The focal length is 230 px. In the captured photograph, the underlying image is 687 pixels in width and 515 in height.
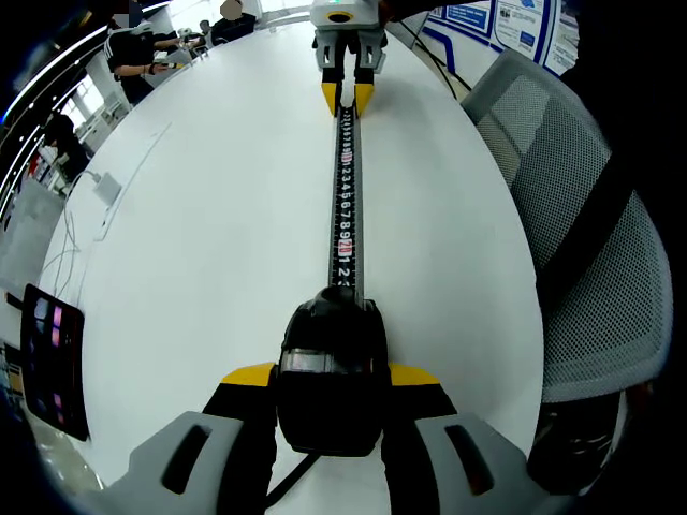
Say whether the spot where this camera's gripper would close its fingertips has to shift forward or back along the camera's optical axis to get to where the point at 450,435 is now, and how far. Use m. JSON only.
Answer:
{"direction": "back", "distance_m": 0.064}

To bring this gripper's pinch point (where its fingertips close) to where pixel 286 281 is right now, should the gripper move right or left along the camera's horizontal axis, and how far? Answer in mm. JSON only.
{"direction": "left", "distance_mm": 46}

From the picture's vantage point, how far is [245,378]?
86 millimetres

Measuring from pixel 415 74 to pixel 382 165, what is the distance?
0.32 m

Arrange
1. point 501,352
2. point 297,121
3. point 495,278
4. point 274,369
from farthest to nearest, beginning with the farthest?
1. point 297,121
2. point 495,278
3. point 501,352
4. point 274,369

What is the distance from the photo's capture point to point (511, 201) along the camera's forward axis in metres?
0.21

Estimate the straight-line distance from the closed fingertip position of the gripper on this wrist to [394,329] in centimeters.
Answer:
6.8

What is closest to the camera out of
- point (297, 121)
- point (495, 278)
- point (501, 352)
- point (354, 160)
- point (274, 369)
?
point (274, 369)

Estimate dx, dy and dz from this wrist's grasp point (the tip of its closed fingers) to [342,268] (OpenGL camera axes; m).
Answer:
(0.001, 0.052, -0.067)

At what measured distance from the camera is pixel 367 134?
24.8cm

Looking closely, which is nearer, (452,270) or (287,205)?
(452,270)

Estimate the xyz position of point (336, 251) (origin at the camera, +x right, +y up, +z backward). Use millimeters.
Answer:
(0, 8, -189)

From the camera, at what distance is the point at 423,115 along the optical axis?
0.27 metres

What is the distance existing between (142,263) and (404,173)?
323mm

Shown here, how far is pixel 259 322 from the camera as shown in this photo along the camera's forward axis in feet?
0.57

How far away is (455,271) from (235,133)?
1.103ft

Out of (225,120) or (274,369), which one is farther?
(225,120)

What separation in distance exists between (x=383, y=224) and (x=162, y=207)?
27.9 centimetres

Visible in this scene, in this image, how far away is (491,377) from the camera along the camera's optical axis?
145 millimetres

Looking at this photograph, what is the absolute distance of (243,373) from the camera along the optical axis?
89 mm

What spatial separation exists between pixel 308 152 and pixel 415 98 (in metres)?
0.22

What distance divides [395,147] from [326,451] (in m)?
0.28

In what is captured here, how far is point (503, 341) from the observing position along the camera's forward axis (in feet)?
0.51

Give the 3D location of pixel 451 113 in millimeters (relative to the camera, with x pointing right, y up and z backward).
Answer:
(180, 232, -267)

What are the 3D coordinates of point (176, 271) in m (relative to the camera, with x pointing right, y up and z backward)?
(-0.165, -0.012, -0.192)

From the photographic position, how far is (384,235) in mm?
197

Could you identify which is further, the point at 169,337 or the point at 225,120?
the point at 225,120
